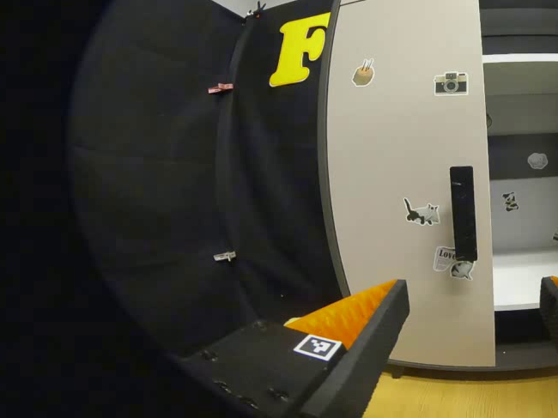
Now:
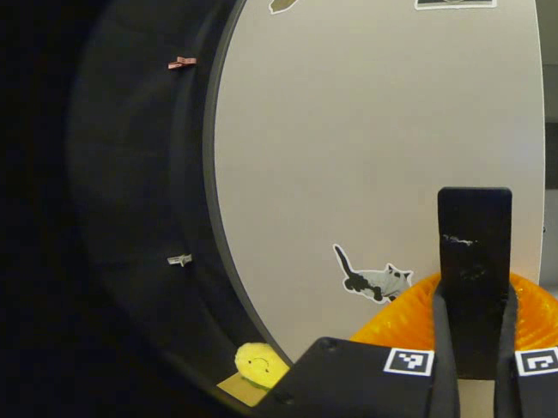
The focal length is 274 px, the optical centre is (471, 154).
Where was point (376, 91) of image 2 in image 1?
[421, 132]
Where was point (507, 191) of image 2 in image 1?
[471, 167]
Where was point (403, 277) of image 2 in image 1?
[433, 209]
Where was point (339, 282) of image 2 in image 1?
[402, 217]
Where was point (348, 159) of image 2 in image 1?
[410, 159]
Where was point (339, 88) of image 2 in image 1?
[404, 130]
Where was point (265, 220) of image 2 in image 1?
[363, 190]
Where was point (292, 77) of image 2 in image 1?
[378, 123]
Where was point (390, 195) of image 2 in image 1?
[428, 173]
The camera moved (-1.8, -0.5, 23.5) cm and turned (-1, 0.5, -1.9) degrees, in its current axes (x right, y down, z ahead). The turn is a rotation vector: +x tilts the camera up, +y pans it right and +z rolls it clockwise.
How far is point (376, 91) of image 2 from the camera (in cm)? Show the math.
In image 1: (421, 132)
Lens distortion: too large to triangulate
Depth ≈ 14.7 cm
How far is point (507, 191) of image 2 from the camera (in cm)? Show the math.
In image 1: (471, 167)
Lens distortion: too large to triangulate
Depth ≈ 11.0 cm
